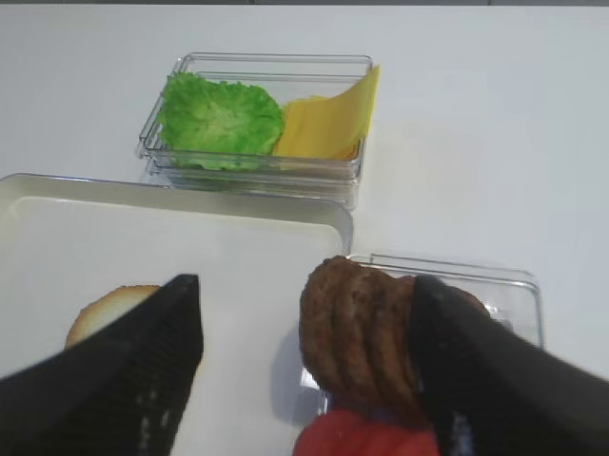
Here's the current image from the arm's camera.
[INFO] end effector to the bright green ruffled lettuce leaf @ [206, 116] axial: 34.7 cm
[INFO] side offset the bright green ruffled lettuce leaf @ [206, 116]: 9.5 cm to the left
